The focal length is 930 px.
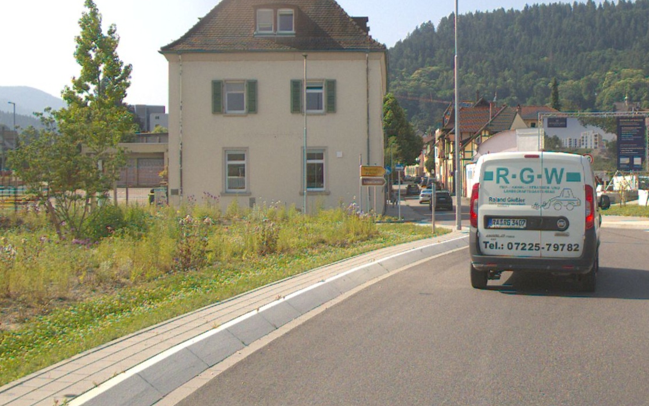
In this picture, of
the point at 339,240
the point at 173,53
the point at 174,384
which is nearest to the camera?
the point at 174,384

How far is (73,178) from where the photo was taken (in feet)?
65.8

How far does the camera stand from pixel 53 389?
6.16 meters

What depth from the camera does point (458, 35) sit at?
2518cm

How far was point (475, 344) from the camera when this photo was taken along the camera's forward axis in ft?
27.9

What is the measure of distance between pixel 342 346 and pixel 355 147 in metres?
41.9

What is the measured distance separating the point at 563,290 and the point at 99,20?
1752 centimetres

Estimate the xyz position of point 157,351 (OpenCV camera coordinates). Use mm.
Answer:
(-1280, 1089, 7394)

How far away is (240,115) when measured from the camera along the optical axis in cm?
5055

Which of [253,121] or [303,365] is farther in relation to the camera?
[253,121]

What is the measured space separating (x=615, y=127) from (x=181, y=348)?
50260 millimetres

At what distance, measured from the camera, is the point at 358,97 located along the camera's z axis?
50144 millimetres

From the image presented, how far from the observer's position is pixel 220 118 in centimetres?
5073

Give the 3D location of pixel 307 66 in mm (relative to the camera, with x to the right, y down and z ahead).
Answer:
(-905, -6962, 50226)

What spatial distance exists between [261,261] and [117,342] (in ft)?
29.1

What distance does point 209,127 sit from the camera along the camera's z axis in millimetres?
50753

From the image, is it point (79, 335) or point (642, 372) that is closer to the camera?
point (642, 372)

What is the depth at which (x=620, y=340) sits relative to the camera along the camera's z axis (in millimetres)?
8684

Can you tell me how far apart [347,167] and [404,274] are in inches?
1406

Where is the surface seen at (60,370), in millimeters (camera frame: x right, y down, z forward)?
(-1806, 1093, 6686)

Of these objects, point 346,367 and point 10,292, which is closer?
point 346,367

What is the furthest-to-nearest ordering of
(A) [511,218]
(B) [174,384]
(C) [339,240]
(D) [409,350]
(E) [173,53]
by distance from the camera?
(E) [173,53] → (C) [339,240] → (A) [511,218] → (D) [409,350] → (B) [174,384]

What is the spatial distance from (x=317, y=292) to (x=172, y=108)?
40.5m
